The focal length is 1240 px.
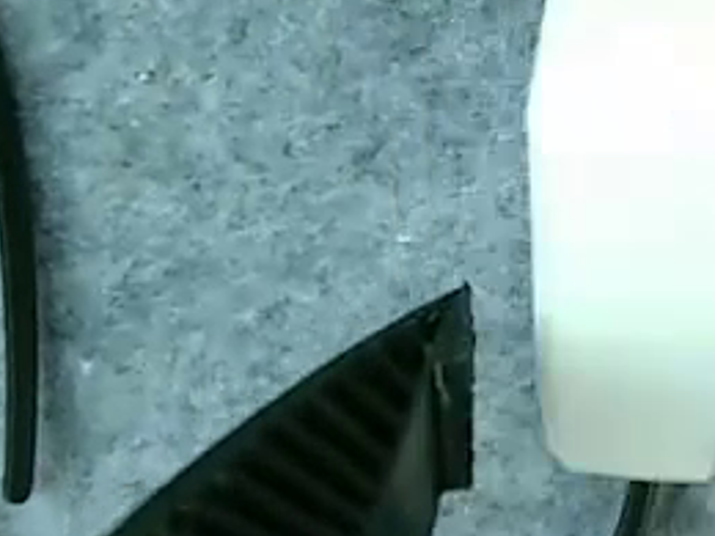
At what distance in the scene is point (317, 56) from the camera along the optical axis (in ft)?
0.44

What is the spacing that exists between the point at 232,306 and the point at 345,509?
0.05 metres

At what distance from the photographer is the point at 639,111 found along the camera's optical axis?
0.10m

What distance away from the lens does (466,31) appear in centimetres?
13.0

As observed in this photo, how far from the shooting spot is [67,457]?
0.17m

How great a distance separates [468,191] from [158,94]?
0.04 metres

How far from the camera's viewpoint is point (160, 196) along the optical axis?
0.14 meters

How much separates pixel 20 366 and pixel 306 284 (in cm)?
3.4

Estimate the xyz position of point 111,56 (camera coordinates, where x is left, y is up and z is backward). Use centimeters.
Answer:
(2.6, 2.3, -13.7)

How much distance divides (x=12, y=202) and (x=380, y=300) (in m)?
0.04

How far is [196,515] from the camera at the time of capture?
0.10 m

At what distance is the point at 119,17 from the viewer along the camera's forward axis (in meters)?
0.14

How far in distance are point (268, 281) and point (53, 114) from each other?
0.099 feet

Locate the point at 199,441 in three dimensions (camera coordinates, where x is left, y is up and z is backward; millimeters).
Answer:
(19, -21, -163)

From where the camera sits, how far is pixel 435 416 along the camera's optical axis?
11.9 cm

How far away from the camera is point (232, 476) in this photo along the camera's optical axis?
4.09 inches

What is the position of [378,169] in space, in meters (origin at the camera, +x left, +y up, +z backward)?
(-0.002, 0.011, -0.140)
